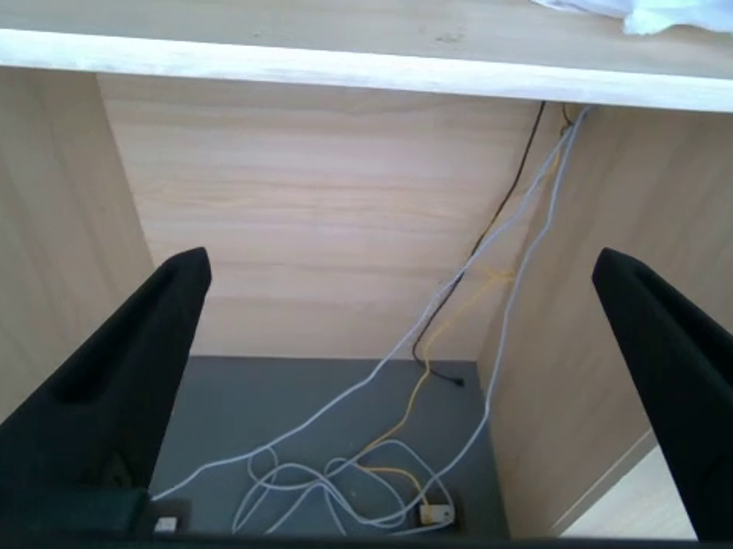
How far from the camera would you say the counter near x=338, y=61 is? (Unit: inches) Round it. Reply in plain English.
The distance from the camera to the counter near x=338, y=61 is 9 inches.

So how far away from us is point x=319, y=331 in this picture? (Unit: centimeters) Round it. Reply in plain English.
The range from the camera to point x=319, y=331 is 122 centimeters.

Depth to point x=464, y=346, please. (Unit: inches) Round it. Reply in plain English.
Point x=464, y=346 lies at roughly 50 inches from the camera.

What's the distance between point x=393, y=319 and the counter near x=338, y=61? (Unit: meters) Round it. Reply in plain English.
A straight line from point x=393, y=319 to the counter near x=338, y=61 would be 0.98 meters long.

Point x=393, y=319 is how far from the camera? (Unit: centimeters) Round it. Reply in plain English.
Point x=393, y=319 has a depth from the camera of 119 centimeters.

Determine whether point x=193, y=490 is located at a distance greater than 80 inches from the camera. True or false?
False.

